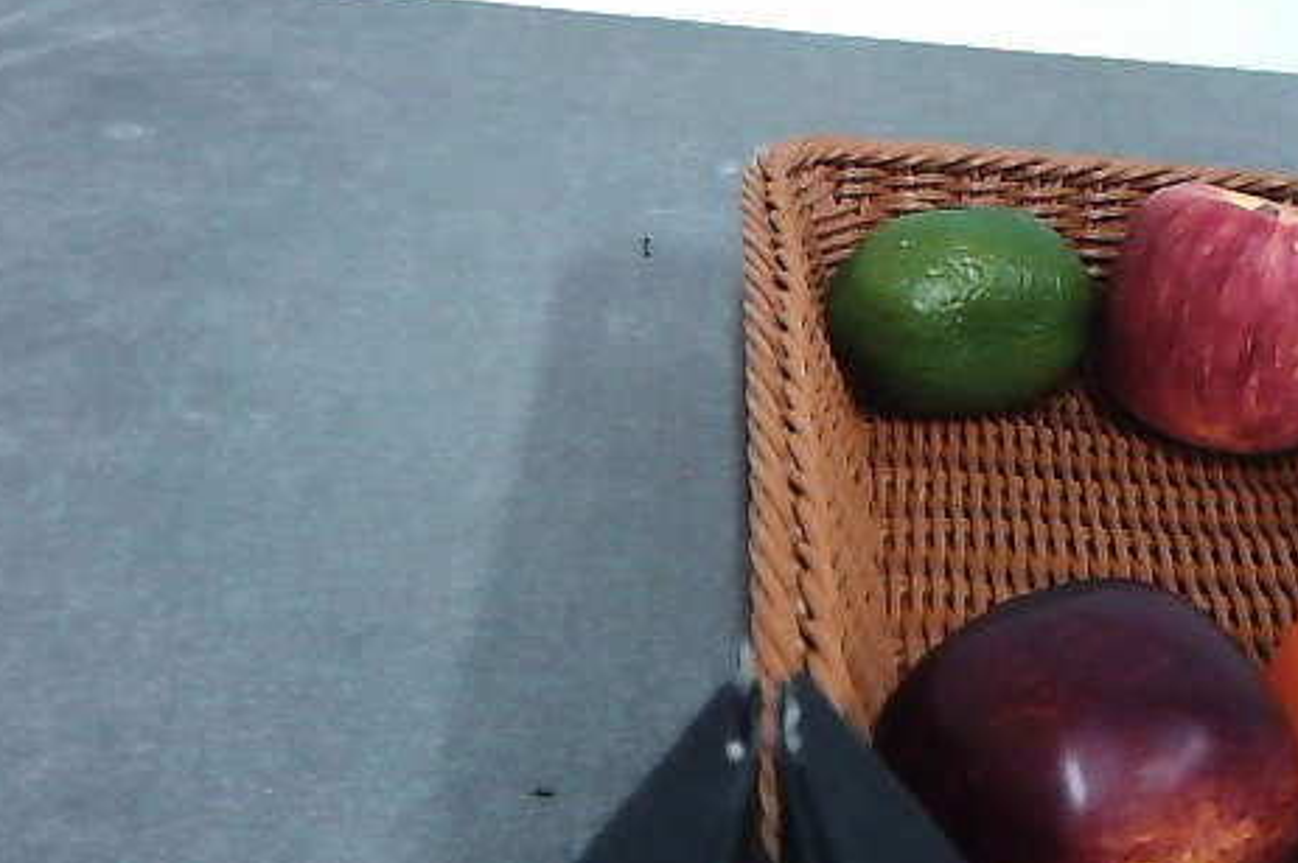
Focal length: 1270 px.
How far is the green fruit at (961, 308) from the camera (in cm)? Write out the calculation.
True size ≈ 5.7 cm
Edge pixels: (955, 207), (969, 414)
Size in pixels = √((969 - 955)² + (414 - 207)²) = 207 px
Depth = focal length · true size / size in pixels = 1270 · 5.7 / 207 = 35.0 cm
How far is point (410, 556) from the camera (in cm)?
31.3
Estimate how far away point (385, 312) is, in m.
0.41
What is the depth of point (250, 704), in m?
0.27
